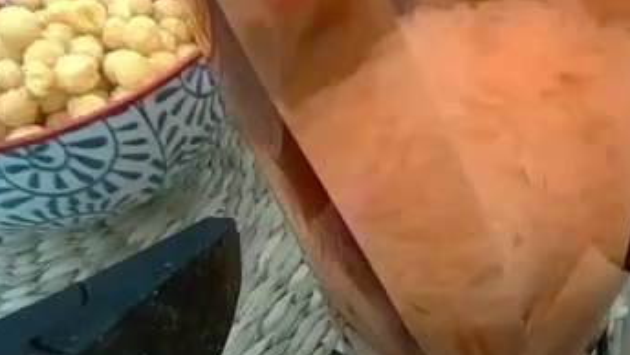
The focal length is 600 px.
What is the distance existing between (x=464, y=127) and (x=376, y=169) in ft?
0.041

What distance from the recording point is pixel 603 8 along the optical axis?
5.5 cm

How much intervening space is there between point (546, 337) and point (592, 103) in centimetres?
5.2

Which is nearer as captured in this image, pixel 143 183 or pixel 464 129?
pixel 464 129

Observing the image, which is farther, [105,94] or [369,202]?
[105,94]

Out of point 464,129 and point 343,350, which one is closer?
point 464,129

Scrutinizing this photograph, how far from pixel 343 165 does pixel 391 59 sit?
0.017m

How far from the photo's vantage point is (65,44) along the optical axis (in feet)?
0.598

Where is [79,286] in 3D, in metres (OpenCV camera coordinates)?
(-0.029, 0.013, 0.080)

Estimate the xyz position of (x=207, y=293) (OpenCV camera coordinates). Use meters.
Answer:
(-0.016, 0.017, 0.094)

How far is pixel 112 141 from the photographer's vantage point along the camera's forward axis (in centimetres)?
14.9

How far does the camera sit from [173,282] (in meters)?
0.083

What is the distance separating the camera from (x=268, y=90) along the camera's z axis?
7.0cm

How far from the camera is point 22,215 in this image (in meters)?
0.156

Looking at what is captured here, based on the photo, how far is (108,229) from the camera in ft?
0.657

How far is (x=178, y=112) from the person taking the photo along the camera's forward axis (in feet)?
0.520

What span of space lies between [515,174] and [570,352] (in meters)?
0.055
